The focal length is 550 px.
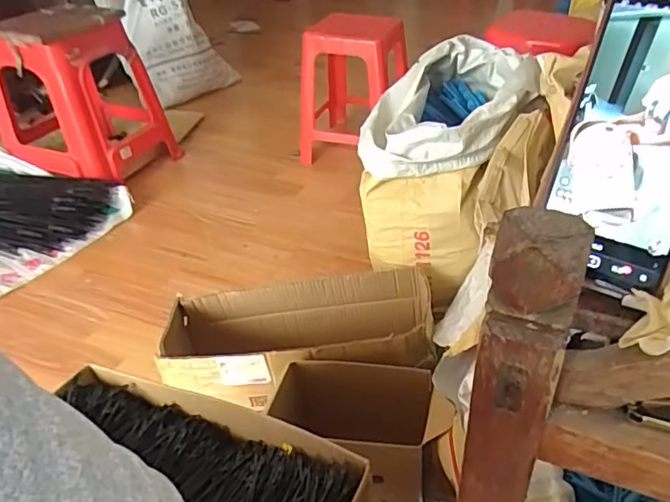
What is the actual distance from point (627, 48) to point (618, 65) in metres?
0.010

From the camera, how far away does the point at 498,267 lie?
252 millimetres

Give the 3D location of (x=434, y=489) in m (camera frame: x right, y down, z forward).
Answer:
(0.182, 0.432, 0.980)

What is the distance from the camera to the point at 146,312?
1503 mm

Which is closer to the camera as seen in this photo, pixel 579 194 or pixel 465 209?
pixel 579 194

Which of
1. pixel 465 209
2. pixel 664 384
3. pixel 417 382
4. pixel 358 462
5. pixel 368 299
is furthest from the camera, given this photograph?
pixel 368 299

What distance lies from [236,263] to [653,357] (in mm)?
1450

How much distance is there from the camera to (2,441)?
177 millimetres

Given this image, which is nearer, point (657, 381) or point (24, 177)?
point (657, 381)

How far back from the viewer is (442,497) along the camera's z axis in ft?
3.156

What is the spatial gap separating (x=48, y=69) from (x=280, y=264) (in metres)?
0.987

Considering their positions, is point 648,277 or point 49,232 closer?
point 648,277

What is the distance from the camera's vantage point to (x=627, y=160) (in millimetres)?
286

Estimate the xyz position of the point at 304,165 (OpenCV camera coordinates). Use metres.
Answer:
(-0.107, -0.323, 2.123)

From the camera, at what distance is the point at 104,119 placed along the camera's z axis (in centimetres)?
239.3

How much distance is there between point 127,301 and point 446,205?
0.944 metres

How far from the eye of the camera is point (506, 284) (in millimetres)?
255

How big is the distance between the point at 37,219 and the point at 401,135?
53.14 inches

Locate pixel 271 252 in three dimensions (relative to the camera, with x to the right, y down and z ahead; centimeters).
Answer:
(-17.9, 0.4, 165.9)

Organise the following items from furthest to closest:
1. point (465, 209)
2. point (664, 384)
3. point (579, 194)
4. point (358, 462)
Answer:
point (465, 209), point (358, 462), point (579, 194), point (664, 384)

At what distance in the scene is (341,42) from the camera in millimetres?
1902

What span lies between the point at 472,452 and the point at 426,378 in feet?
1.797

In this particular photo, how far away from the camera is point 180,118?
8.725 ft
